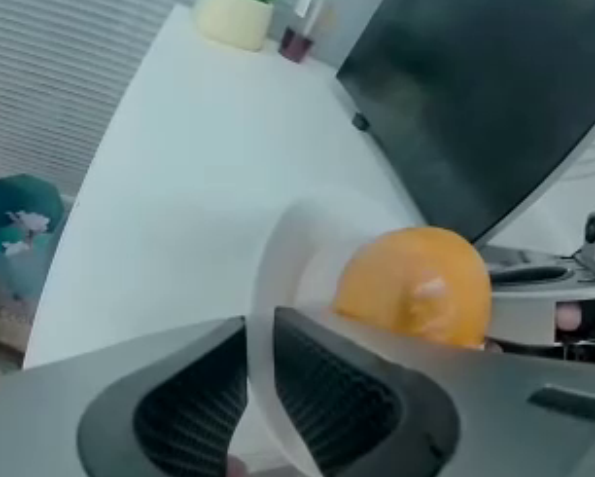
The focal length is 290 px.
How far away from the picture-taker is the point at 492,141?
21.6 cm

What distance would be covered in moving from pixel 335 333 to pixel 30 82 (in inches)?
30.13

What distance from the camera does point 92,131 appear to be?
57.1 cm

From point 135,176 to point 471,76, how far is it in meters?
0.30

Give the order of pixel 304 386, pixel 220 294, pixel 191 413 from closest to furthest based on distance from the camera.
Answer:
pixel 191 413, pixel 304 386, pixel 220 294

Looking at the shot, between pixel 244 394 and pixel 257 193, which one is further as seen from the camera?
pixel 257 193

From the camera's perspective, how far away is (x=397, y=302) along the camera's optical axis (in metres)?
0.12

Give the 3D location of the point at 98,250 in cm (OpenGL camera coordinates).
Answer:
(-9.5, -1.0, -12.5)

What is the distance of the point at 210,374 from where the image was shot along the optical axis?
0.291ft

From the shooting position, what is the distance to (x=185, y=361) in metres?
0.08

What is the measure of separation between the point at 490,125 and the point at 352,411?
0.24 meters

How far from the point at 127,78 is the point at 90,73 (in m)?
0.08

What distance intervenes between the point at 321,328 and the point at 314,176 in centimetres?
17.7

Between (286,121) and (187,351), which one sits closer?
(187,351)

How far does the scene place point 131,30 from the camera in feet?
1.36

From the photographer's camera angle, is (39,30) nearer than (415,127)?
No

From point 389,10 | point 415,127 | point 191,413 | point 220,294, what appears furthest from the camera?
point 389,10

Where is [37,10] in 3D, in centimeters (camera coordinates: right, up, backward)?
(-50.0, 40.8, -32.0)

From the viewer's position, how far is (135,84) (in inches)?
8.06

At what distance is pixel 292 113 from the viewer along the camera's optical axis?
316 millimetres

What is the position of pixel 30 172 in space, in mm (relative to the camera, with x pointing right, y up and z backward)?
(-736, 143, -609)

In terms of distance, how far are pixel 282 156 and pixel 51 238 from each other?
59.5 centimetres

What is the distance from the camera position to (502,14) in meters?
0.19
